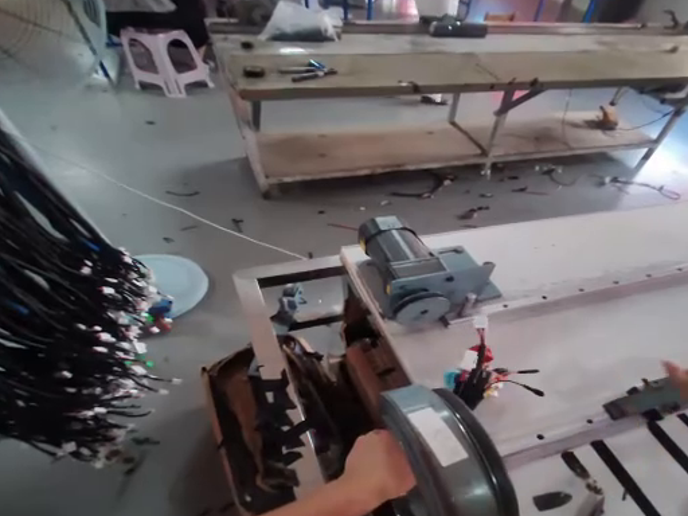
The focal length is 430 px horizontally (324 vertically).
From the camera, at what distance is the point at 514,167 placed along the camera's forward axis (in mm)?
2575

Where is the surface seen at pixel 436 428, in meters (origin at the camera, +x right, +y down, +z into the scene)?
(0.083, 0.204, 0.353)

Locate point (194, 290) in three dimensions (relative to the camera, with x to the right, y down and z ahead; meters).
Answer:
(-0.606, 0.194, 1.896)

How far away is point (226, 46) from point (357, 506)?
2051mm

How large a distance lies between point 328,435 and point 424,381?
0.44 m

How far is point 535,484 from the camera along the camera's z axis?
0.46 meters

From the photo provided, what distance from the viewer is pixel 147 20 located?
322.2cm

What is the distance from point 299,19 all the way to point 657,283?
1829 mm

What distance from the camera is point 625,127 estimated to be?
278.0cm

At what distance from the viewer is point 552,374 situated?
22.96 inches

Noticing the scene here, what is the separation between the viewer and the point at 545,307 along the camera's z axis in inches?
27.24

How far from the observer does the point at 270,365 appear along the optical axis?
0.66 meters

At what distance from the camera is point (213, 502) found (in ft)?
4.12

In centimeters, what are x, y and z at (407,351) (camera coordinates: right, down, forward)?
(9.7, 18.9, 62.4)

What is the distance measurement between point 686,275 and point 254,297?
844 mm

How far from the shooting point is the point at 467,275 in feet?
2.21

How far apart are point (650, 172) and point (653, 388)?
2.77m

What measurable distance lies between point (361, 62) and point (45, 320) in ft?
5.10
